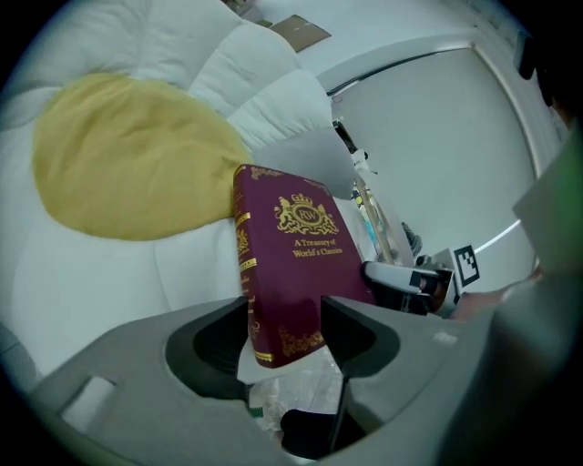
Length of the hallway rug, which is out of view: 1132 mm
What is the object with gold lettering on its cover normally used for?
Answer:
Reading
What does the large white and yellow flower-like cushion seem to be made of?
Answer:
Soft padded fabric
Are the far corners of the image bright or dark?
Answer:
Dark
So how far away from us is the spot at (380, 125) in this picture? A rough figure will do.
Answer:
Approx. 79 centimetres.
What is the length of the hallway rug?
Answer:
1132 mm
